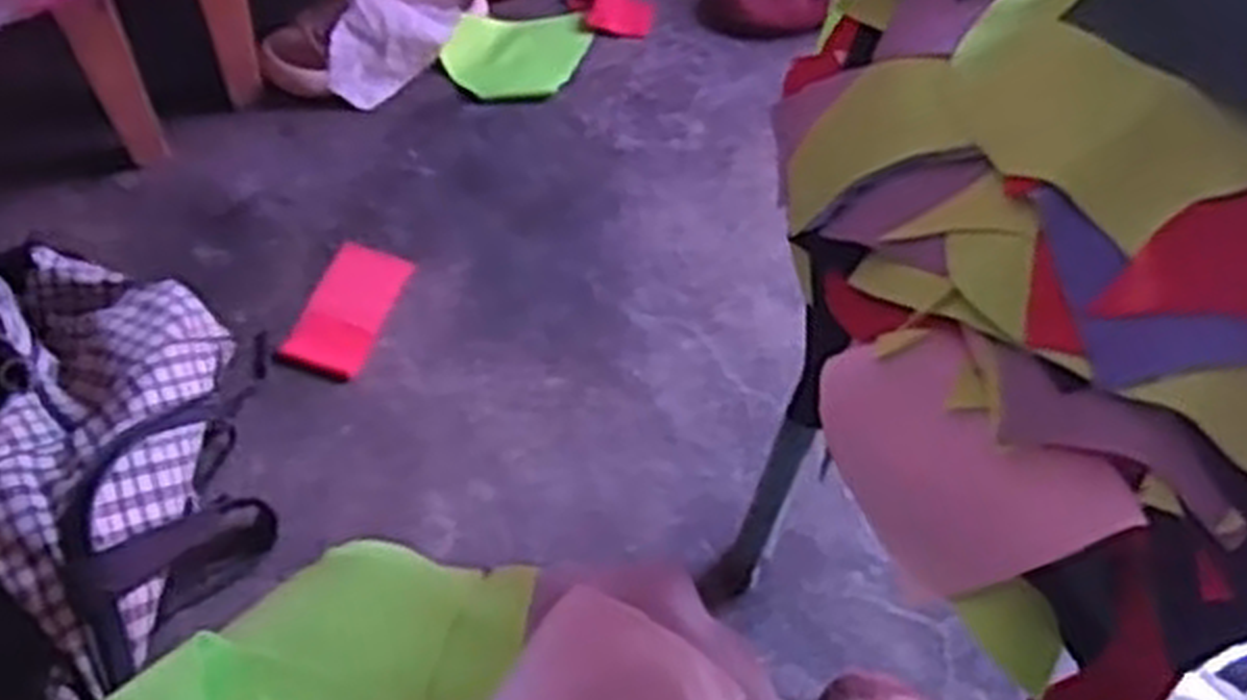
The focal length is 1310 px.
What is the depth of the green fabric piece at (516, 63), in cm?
119.6
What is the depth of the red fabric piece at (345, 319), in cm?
100.5
